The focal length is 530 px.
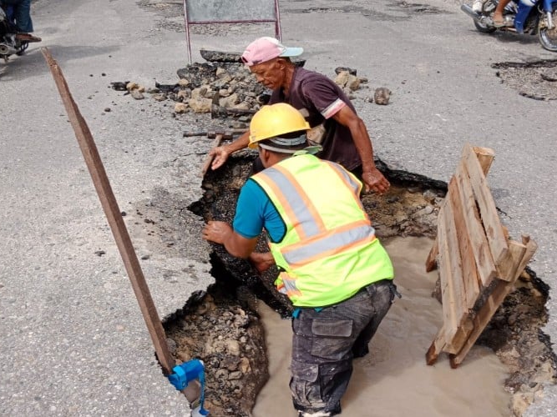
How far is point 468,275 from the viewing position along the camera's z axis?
110 inches

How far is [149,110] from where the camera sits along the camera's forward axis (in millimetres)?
5897

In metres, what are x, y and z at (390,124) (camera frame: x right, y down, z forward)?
(1.17, -0.88, 5.58)

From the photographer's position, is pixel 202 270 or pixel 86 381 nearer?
pixel 86 381

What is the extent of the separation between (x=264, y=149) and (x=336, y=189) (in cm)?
47

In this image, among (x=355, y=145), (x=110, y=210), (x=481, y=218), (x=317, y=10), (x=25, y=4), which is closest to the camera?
(x=110, y=210)

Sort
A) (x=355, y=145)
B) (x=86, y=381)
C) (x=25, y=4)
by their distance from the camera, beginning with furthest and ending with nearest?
(x=25, y=4) > (x=355, y=145) > (x=86, y=381)

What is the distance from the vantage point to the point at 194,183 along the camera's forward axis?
4.35 m

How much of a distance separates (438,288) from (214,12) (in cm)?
516

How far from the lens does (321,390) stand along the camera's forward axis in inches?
106

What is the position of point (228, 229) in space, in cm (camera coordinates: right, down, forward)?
(-25, 11, 268)

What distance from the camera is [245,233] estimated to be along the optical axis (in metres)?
2.52

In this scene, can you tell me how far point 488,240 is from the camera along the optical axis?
8.80 feet

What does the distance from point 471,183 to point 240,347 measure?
171 cm

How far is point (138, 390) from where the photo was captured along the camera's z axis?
96.4 inches

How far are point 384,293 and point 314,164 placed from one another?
2.27ft

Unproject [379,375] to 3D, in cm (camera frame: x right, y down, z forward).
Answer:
(60, 100, 319)

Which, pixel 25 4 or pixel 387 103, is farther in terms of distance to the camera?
pixel 25 4

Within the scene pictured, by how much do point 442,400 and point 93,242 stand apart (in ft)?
7.84

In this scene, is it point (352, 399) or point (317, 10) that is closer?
point (352, 399)

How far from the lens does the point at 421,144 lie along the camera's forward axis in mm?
5088

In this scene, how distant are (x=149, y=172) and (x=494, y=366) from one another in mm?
2996

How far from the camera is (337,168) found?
2.56 m
